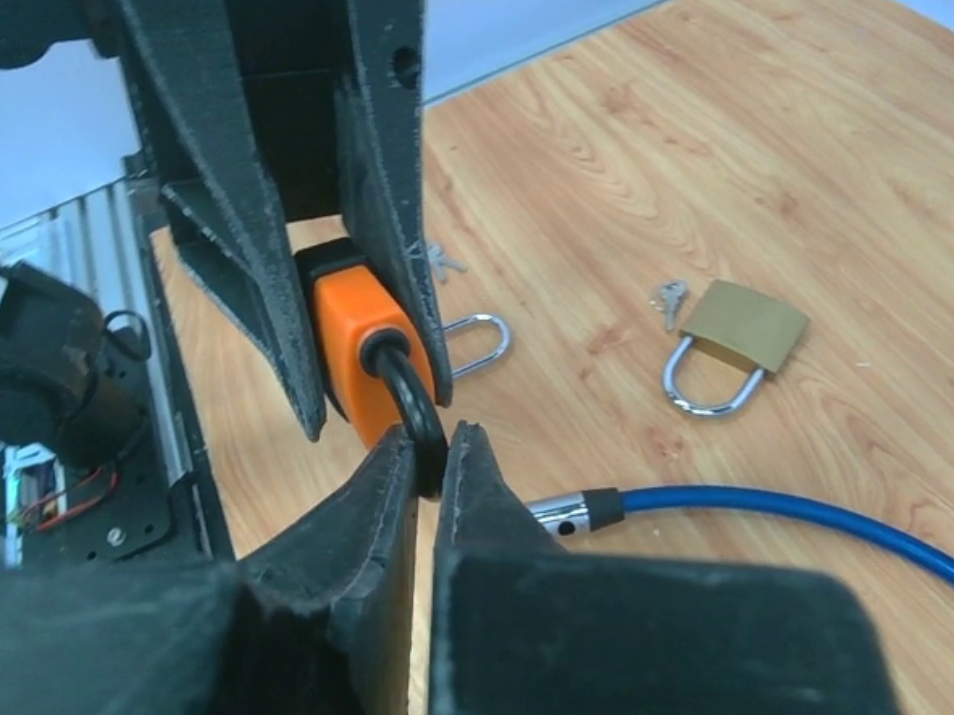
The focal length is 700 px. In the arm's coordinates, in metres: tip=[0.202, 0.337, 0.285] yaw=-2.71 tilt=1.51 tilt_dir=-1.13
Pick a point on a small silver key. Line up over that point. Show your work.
Small silver key: pixel (670, 294)
Going straight down, the gripper lands at: (423, 442)
Offset right in the image ~ 0.113 m
Offset up in the image ~ 0.251 m
Image right, in the arm's axes = (cos(yaw), sin(yaw)) = (cos(-2.71), sin(-2.71)) = (-0.908, -0.418)
Image up, in the arm's axes = (-sin(yaw), cos(yaw)) = (0.418, -0.908)
Move = offset right * image right + offset up * image up = 0.113 * (-0.908, -0.418) + 0.251 * (0.418, -0.908) = (0.002, -0.275) m
Target = tip + move = (0.202, 0.337) + (0.002, -0.275) = (0.204, 0.062) m
Length of the move = sqrt(0.002**2 + (-0.275)**2) = 0.275 m
Lined up already (within 0.02 m)? 0.275 >= 0.02, so no
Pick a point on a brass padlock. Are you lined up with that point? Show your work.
Brass padlock: pixel (746, 326)
Going straight down, the gripper lands at: (423, 442)
Offset right in the image ~ 0.153 m
Offset up in the image ~ 0.209 m
Image right, in the arm's axes = (cos(yaw), sin(yaw)) = (cos(-2.71), sin(-2.71)) = (-0.908, -0.418)
Image up, in the arm's axes = (-sin(yaw), cos(yaw)) = (0.418, -0.908)
Move = offset right * image right + offset up * image up = 0.153 * (-0.908, -0.418) + 0.209 * (0.418, -0.908) = (-0.052, -0.254) m
Target = tip + move = (0.202, 0.337) + (-0.052, -0.254) = (0.150, 0.083) m
Length of the move = sqrt((-0.052)**2 + (-0.254)**2) = 0.259 m
Lined up (within 0.02 m)? 0.259 >= 0.02, so no
